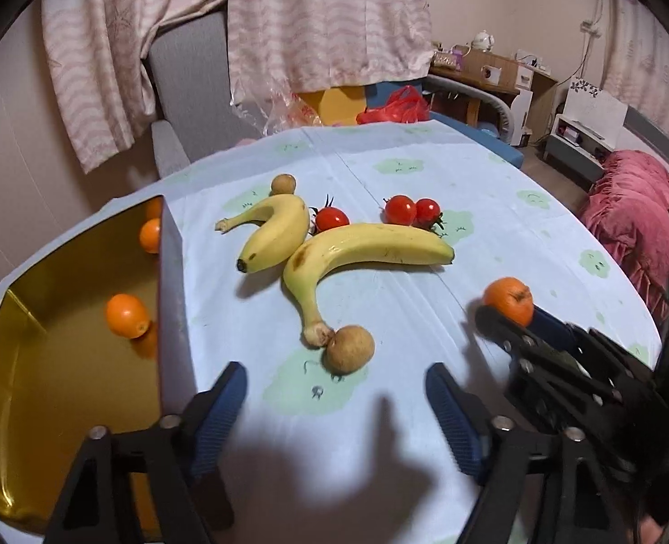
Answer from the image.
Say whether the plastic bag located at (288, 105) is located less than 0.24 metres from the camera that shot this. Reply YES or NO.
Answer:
NO
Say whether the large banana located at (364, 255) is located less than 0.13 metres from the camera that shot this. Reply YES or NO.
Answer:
NO
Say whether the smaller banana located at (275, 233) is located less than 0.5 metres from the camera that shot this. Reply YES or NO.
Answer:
YES
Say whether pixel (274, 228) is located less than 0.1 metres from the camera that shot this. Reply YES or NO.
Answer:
NO
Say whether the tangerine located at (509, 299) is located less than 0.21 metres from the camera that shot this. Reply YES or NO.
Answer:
YES
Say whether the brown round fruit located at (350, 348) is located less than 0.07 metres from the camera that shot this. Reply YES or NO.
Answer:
NO
